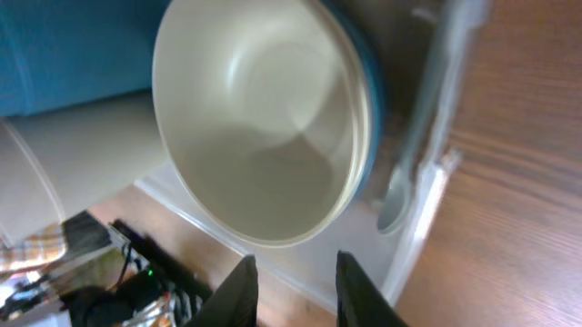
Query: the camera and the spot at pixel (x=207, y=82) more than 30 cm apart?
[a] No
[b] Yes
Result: [a]
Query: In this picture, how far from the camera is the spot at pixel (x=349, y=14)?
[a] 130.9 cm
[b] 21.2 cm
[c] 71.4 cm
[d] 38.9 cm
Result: [b]
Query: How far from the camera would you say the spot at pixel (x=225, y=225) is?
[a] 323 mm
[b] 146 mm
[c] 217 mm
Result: [c]
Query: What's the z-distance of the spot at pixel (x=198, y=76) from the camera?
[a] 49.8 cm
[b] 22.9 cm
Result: [b]
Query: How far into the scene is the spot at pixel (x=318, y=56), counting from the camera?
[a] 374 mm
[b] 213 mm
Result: [b]
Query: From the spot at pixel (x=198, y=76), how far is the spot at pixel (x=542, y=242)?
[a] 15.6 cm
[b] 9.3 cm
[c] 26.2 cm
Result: [c]
